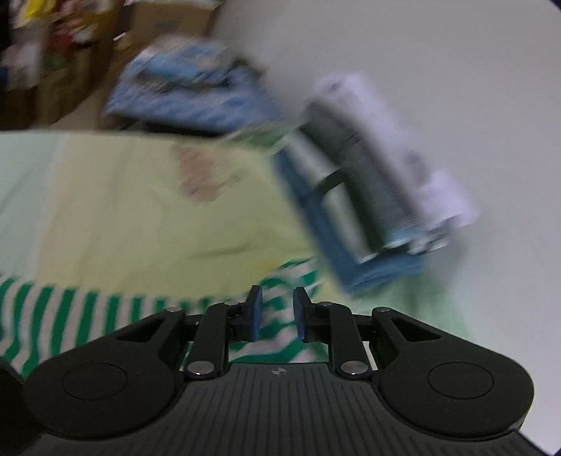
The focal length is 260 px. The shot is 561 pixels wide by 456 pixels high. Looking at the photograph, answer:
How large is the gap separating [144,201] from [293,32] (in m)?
0.796

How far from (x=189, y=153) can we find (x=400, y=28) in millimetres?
516

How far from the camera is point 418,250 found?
0.889 ft

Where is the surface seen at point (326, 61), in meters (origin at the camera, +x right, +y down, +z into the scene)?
(0.131, -0.449, 0.598)

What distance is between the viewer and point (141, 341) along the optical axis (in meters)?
0.065

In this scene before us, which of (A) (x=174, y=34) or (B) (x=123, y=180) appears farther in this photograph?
(A) (x=174, y=34)

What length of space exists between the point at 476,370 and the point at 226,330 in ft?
0.241

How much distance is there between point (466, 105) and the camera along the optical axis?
12.75 inches

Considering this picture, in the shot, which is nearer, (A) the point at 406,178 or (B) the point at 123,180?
(A) the point at 406,178

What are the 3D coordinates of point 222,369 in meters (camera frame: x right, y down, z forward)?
(-0.013, 0.033, 0.053)

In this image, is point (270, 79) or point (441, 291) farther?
point (270, 79)

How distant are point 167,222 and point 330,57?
0.618 metres

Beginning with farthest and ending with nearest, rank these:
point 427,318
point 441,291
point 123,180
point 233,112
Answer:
1. point 233,112
2. point 441,291
3. point 427,318
4. point 123,180

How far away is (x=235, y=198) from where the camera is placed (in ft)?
1.031

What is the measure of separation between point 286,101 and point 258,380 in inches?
32.26

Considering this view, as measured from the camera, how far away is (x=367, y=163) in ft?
0.853

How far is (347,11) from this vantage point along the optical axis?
1.672ft

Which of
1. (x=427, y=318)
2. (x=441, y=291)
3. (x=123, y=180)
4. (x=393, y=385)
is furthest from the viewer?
(x=441, y=291)

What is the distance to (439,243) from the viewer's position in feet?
0.941

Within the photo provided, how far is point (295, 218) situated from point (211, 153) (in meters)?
0.155

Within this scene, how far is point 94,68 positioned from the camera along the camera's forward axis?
1232 mm

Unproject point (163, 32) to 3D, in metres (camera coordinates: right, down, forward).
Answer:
(-0.480, -0.813, 0.786)

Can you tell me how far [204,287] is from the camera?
215 millimetres
